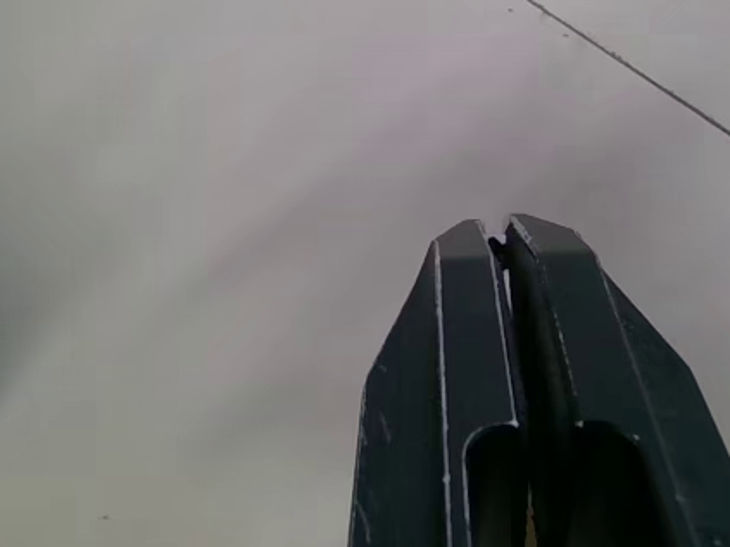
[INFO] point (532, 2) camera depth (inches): 7.0
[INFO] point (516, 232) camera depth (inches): 3.3
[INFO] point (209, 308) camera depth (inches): 5.8
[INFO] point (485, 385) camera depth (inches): 2.5
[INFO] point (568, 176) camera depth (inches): 5.8
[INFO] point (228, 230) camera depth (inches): 6.1
